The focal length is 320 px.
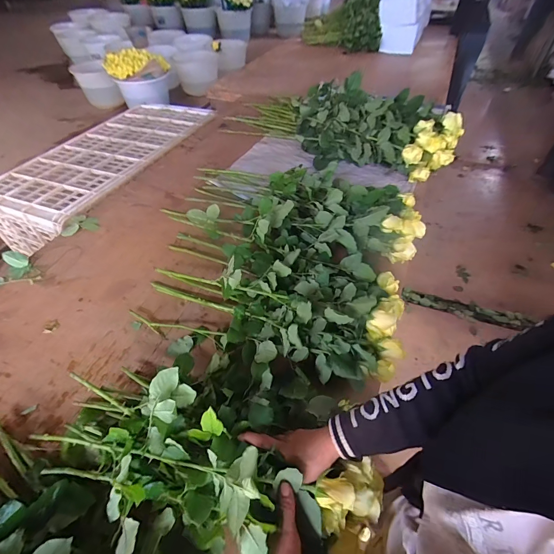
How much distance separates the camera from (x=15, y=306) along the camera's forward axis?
0.72 metres

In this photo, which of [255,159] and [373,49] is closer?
[255,159]

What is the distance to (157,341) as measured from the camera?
682mm

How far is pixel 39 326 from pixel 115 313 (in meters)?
0.16

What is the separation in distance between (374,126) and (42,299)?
1080 millimetres

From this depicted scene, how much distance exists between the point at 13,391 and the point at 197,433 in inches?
16.46

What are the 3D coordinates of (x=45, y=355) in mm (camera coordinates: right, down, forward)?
(-477, 162, 650)

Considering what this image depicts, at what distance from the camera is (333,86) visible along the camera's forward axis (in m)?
1.21

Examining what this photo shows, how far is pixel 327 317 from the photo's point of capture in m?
0.58

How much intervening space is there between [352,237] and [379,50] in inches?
77.16

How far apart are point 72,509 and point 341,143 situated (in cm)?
117.1

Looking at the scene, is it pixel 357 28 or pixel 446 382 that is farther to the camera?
pixel 357 28

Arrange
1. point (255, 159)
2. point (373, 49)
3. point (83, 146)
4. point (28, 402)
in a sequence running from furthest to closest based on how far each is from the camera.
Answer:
point (373, 49), point (83, 146), point (255, 159), point (28, 402)

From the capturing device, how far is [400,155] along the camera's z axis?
3.242 feet

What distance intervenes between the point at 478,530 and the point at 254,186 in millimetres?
949

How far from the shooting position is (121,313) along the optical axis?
2.391 ft

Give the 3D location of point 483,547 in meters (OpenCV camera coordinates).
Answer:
(0.149, 0.195, 0.228)

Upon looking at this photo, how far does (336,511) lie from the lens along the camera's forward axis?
1.284 ft

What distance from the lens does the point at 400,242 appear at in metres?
0.76

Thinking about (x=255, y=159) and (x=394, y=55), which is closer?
(x=255, y=159)

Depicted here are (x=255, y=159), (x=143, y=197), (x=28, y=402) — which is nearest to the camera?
(x=28, y=402)

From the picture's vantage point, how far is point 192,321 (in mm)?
716

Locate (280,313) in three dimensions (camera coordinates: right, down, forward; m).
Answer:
(0.007, 0.072, 0.628)
